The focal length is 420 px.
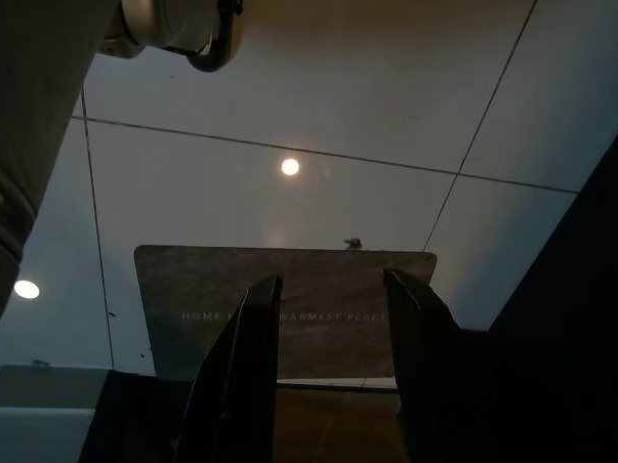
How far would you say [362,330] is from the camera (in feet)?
2.968

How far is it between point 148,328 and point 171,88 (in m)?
0.511

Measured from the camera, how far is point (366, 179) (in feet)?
2.253

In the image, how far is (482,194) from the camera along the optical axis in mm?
726

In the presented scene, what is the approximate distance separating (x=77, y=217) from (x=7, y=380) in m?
0.458

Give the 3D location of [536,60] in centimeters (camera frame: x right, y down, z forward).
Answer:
(32.6, -24.5, 59.0)

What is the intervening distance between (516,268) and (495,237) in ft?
0.350

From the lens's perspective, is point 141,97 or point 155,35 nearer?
point 155,35

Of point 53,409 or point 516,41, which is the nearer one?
point 516,41

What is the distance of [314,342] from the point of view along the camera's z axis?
0.912 meters

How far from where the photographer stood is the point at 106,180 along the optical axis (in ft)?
2.157

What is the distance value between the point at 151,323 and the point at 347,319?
410 millimetres

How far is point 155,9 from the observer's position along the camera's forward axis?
254 mm

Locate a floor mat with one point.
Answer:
(286, 311)

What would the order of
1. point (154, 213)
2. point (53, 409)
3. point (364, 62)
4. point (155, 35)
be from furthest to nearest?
1. point (53, 409)
2. point (154, 213)
3. point (364, 62)
4. point (155, 35)

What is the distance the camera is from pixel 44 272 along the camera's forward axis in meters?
0.762

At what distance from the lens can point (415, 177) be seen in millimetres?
693

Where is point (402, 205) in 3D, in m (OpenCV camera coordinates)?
(0.163, -0.046, 0.724)
